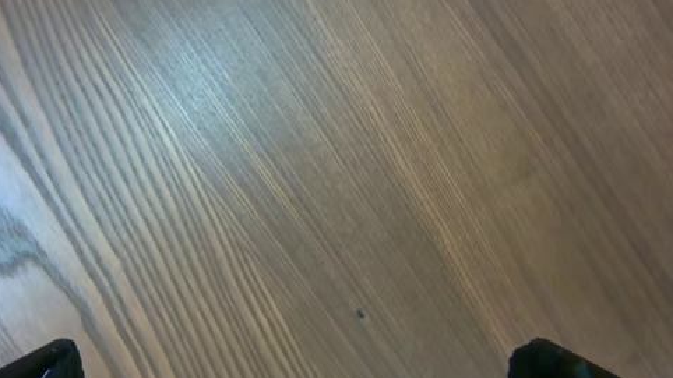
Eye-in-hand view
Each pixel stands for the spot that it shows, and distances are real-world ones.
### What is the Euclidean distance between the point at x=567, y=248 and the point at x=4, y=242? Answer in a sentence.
The point at x=4, y=242 lies at a distance from the point at x=567, y=248 of about 15.6 inches.

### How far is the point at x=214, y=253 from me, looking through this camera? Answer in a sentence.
Measured from the camera, the point at x=214, y=253 is 11.7 inches away.

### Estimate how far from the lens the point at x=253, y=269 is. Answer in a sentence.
From the viewpoint of this photo, the point at x=253, y=269 is 11.9 inches away.

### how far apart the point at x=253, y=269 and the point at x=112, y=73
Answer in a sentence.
distance from the point at x=253, y=269 to the point at x=112, y=73 is roughly 6.4 inches

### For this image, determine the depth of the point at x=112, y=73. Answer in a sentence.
Along the camera's viewing axis, the point at x=112, y=73 is 11.6 inches out.

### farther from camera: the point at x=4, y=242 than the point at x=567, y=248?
no

